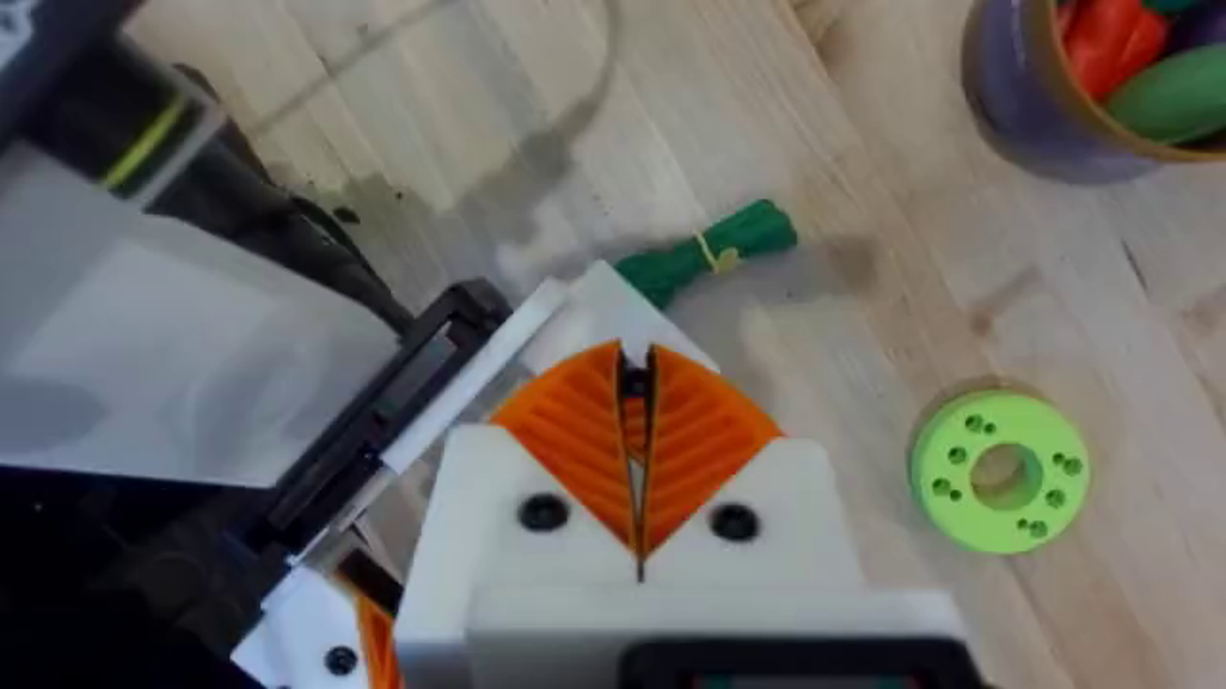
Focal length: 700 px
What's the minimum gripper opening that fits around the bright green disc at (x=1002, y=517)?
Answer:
Approximately 3.6 inches
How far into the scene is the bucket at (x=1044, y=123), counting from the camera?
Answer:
Approximately 12.2 inches
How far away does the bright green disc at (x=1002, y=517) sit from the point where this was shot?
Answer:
Approximately 14.9 inches
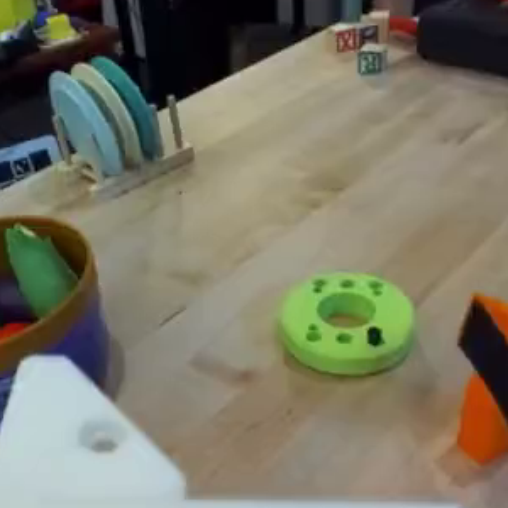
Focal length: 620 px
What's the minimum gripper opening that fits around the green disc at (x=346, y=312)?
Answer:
Approximately 3.4 inches
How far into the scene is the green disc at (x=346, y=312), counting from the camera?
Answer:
Approximately 17.2 inches
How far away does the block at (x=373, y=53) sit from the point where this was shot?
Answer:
Approximately 31.2 inches
